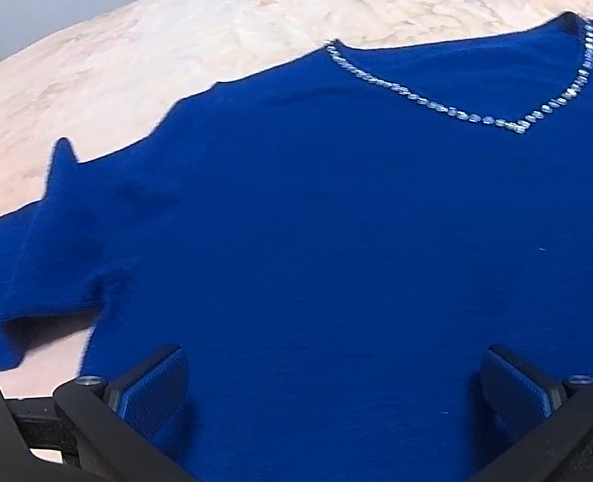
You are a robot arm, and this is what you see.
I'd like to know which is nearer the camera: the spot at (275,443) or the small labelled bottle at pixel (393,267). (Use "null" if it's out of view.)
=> null
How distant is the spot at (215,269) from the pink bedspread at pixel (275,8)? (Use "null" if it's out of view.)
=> 297 mm
